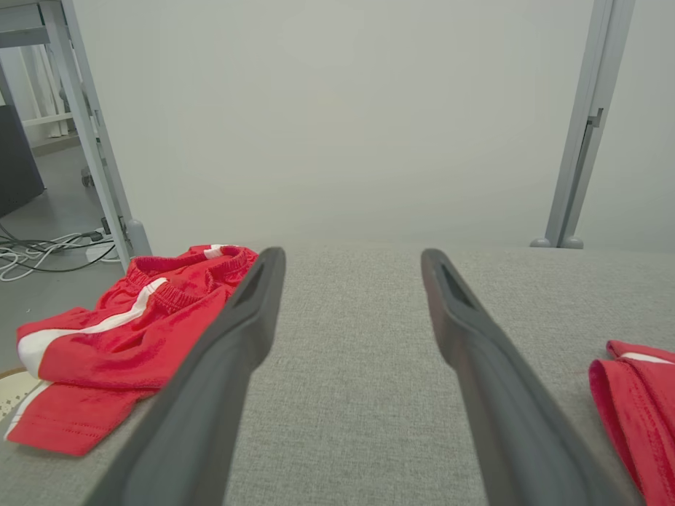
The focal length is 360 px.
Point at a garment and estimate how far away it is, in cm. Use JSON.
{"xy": [103, 352], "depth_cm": 27.9}
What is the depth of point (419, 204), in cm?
75.6
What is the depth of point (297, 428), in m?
0.236
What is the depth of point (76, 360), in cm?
25.4
